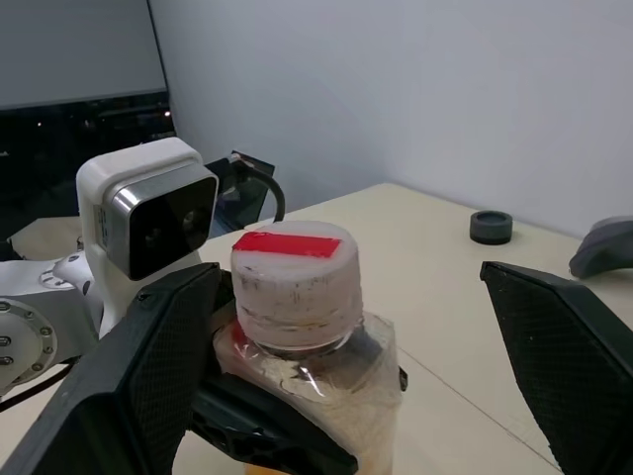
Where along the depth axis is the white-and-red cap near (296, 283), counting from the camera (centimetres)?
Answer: 9.6
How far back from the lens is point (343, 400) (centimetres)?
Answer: 10.9
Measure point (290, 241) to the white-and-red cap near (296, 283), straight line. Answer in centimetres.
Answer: 1.8
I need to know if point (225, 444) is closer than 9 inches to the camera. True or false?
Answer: True.
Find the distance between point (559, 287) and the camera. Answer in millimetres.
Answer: 76
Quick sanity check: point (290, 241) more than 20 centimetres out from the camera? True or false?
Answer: False.
